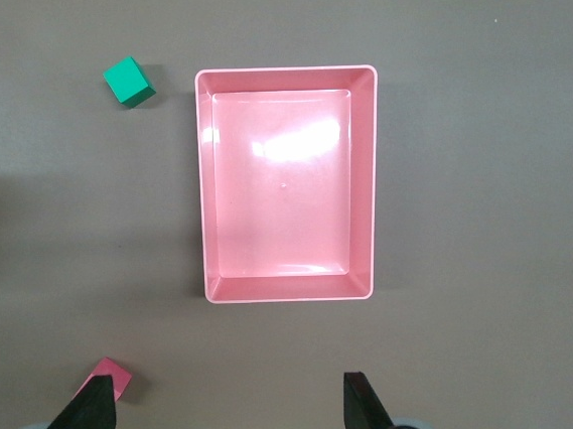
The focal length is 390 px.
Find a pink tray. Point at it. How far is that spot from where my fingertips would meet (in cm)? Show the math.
Where the fingertips would meet: at (229, 379), depth: about 16.4 cm
Pink tray: at (288, 295), depth: about 58.3 cm
Ahead = object depth - fingertip depth = 58.3 - 16.4 = 41.9 cm
Right of the fingertips: about 6.1 cm
Down from the fingertips: about 2.7 cm
Distance = sqrt(ahead^2 + right^2 + down^2) = sqrt(41.9^2 + 6.1^2 + 2.7^2) = 42.4 cm
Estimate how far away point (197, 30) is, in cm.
59.1
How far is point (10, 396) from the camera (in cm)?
70.0
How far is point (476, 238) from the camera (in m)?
0.644
